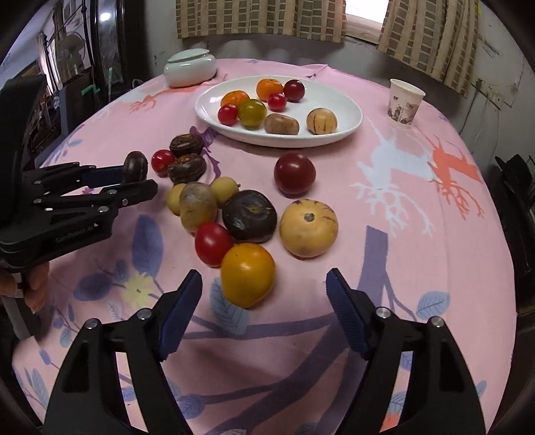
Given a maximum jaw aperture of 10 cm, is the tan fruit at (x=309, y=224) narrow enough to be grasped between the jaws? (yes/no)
Yes
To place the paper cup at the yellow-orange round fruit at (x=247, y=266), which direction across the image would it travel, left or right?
Left
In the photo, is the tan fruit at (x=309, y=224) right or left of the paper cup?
Left
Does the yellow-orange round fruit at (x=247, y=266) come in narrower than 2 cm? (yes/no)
No
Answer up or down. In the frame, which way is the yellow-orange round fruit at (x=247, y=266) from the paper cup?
Down
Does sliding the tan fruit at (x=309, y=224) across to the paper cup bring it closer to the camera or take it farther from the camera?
Farther
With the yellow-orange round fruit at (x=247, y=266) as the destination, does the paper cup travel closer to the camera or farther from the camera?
Closer
